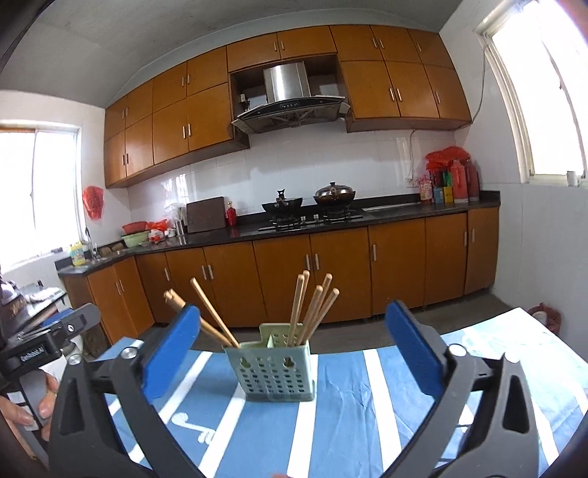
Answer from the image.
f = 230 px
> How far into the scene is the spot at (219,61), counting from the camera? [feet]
4.8 feet
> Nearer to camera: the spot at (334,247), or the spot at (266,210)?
the spot at (334,247)
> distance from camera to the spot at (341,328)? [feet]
5.2 feet
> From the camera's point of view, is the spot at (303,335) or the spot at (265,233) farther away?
the spot at (265,233)
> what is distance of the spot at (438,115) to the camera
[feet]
4.5 feet
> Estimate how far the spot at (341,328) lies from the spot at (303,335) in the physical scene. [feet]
4.7 feet
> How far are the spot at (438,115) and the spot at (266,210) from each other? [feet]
5.4 feet
